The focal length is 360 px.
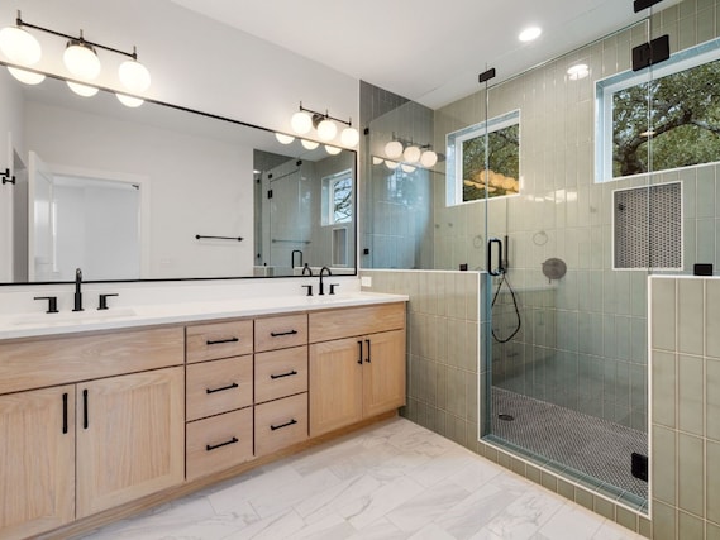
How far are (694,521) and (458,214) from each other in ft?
6.91

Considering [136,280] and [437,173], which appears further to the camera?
[437,173]

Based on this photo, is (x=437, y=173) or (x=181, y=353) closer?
(x=181, y=353)

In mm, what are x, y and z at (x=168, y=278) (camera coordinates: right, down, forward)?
(-1111, 52, 2007)

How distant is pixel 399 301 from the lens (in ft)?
8.21

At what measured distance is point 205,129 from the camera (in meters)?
2.19

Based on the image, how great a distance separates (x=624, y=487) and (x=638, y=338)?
828 mm

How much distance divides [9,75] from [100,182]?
1.90ft

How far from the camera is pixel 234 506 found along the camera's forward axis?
1626mm

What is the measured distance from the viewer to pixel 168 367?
154 cm

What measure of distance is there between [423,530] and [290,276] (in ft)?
5.51

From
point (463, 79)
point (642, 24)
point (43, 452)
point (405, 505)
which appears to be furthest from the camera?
point (463, 79)

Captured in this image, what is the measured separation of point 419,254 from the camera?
290 centimetres

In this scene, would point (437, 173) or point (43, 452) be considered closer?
point (43, 452)

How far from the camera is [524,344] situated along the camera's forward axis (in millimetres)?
2679

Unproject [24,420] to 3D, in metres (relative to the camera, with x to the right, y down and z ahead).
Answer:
(-1.22, 0.55, 1.23)

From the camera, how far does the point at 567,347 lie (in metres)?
2.61

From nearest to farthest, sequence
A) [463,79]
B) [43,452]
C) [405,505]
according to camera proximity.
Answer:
[43,452], [405,505], [463,79]

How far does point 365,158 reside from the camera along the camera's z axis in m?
3.02

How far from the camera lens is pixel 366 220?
3.03 meters

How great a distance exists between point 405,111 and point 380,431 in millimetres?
2617

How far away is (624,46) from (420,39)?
1213 mm

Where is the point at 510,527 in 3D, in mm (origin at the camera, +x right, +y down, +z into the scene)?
(639, 1105, 1554)
